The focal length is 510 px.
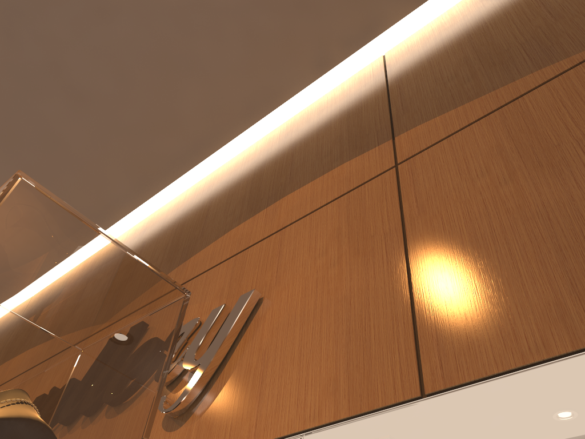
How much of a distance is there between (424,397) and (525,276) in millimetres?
309

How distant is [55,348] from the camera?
2.55 feet

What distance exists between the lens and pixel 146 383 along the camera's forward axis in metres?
0.88

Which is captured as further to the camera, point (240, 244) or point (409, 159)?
point (240, 244)

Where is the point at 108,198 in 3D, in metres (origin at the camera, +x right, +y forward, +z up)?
(-0.98, 2.69, 0.11)

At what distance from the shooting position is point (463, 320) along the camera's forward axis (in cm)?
103

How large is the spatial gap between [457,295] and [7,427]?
0.84 metres

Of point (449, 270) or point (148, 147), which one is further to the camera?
point (148, 147)

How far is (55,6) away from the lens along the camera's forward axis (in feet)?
6.59

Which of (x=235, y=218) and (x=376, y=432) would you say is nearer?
(x=376, y=432)

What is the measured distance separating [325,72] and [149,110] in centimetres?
82

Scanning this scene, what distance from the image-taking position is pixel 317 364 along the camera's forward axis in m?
1.23

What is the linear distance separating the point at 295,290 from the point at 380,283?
30 cm

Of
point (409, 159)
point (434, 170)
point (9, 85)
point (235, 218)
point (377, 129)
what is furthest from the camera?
point (9, 85)

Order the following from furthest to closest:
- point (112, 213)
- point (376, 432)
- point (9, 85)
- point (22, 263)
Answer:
point (112, 213)
point (9, 85)
point (376, 432)
point (22, 263)

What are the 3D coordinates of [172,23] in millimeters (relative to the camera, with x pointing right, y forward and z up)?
(-477, 2018, 779)

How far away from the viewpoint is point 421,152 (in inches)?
58.3

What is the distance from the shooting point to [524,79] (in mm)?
1378

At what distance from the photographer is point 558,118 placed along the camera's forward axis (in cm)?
120

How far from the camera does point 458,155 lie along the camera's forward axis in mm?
1363

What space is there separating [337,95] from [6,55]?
1.43 m

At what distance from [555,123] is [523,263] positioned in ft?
1.30

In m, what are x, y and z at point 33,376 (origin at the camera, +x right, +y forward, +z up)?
(-0.37, 0.73, -0.23)
